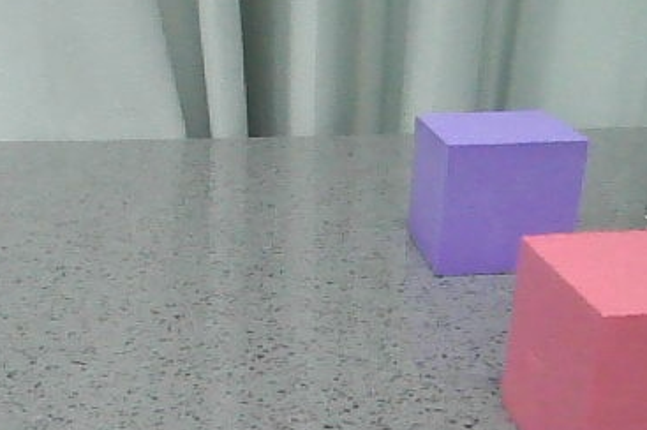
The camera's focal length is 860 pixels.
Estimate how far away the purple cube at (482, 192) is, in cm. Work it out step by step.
True span: about 7.9 cm
Edges: (411, 192), (580, 192)
Span in the image = 580 - 411 = 169 px
Depth = focal length * true span / span in the image = 860 * 7.9 / 169 = 40.2 cm
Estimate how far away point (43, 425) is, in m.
0.281
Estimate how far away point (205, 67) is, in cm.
62.3
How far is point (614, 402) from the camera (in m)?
0.226
